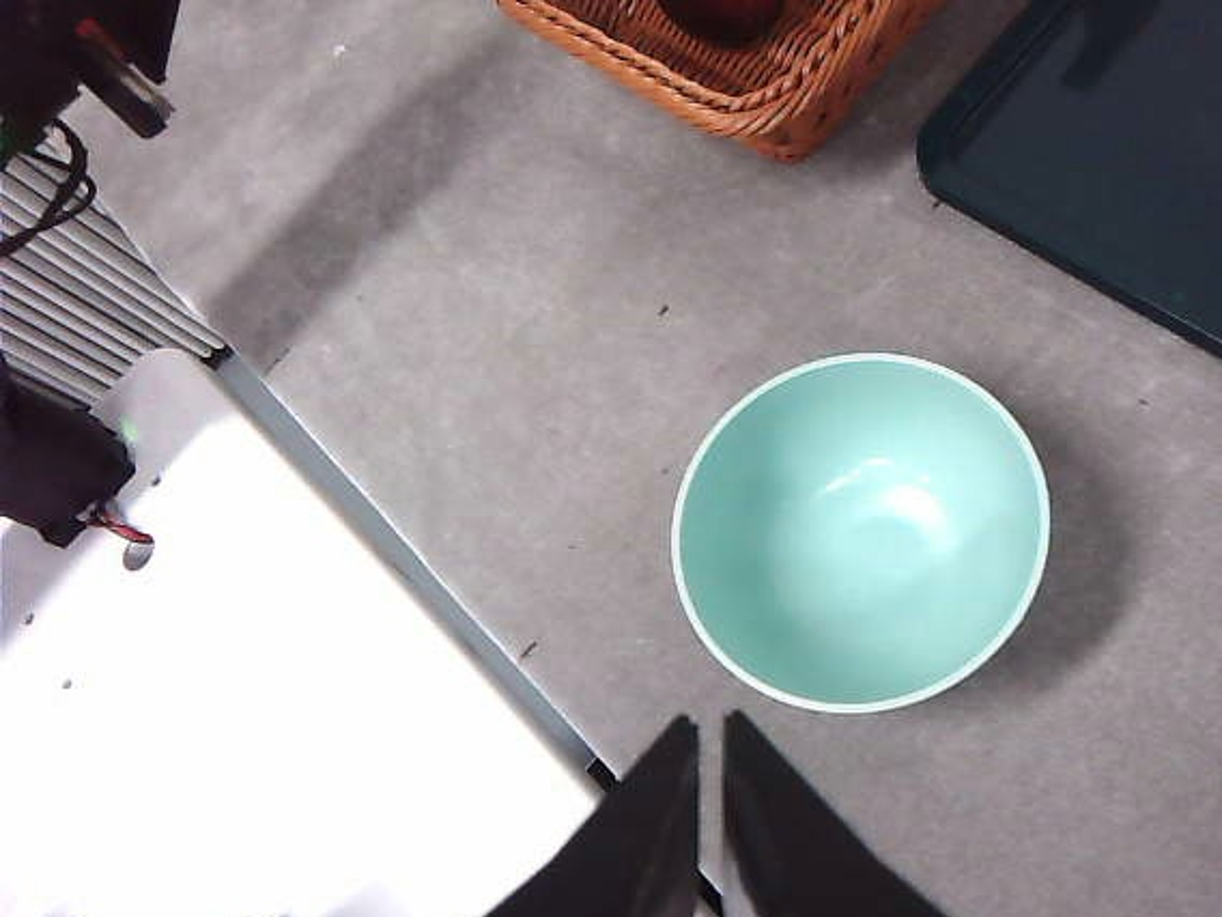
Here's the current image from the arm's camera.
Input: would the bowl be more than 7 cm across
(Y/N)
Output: Y
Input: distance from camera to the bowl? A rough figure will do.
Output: 36 cm
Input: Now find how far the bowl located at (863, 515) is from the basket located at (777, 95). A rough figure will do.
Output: 16 cm
